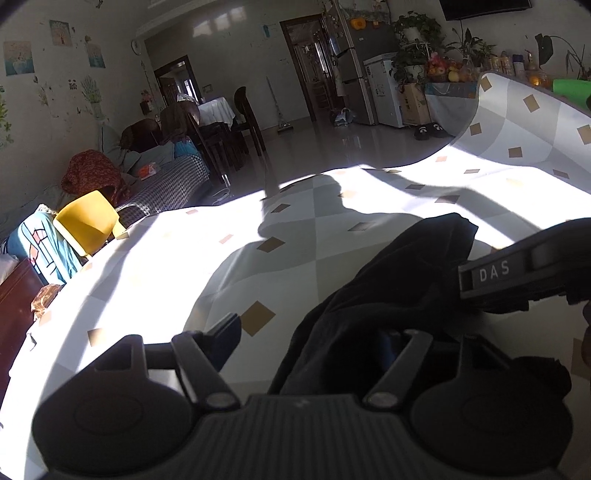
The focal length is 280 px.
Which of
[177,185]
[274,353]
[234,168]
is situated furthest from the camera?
[234,168]

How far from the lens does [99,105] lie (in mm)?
1595

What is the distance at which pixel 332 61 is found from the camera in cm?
279.2

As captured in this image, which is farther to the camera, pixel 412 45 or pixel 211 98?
pixel 211 98

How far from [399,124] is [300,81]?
260.2cm

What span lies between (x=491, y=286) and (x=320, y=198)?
1.837 feet

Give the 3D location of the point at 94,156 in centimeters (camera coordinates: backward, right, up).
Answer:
(-116.3, -118.2, 56.5)

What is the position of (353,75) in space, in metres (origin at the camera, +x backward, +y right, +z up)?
(-2.459, 0.552, 1.920)

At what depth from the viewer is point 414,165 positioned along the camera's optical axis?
776 millimetres

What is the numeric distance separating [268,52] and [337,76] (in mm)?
1578

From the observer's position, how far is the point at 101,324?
15.83 inches

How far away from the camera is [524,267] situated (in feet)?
0.274

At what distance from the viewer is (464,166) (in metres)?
0.629

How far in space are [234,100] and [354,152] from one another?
4.830 ft

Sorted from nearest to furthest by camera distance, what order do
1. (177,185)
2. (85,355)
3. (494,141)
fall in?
(85,355) < (494,141) < (177,185)

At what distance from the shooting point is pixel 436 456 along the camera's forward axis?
0.128 ft

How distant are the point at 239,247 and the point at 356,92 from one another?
2843 mm

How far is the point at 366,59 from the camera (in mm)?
2185

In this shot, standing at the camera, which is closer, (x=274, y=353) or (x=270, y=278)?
(x=274, y=353)

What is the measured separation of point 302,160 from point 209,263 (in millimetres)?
1832

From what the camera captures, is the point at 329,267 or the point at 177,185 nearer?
the point at 329,267

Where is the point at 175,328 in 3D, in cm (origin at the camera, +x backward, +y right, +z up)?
(-40.0, -20.4, -11.7)

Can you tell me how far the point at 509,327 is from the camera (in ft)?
0.688
